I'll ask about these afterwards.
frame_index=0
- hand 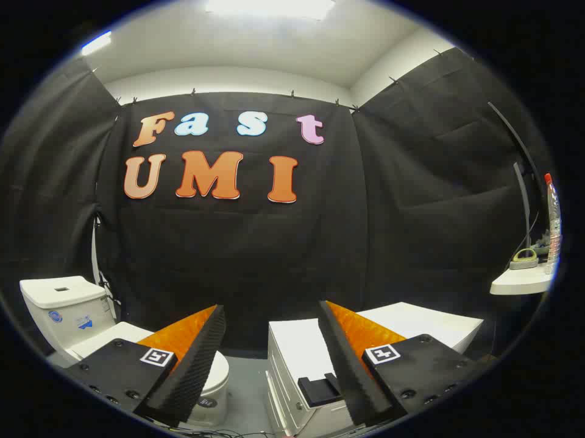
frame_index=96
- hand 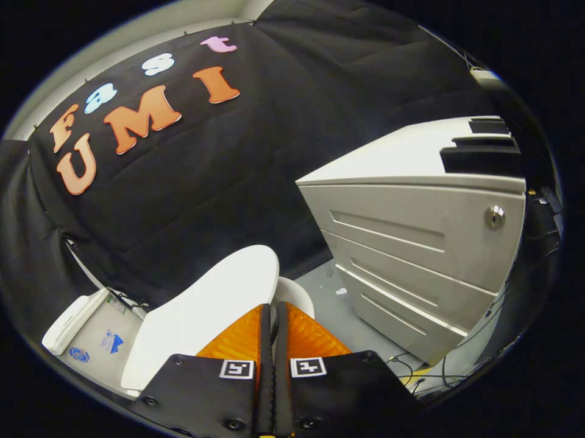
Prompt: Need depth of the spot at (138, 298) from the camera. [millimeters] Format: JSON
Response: {"result_mm": 1023}

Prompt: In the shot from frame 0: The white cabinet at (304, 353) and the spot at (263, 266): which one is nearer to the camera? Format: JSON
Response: {"result": "white cabinet at (304, 353)"}

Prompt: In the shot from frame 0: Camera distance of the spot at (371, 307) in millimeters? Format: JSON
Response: {"result_mm": 1122}

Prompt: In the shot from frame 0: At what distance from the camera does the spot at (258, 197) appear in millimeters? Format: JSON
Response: {"result_mm": 1141}

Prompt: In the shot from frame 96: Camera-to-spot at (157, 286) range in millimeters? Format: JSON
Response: {"result_mm": 1038}

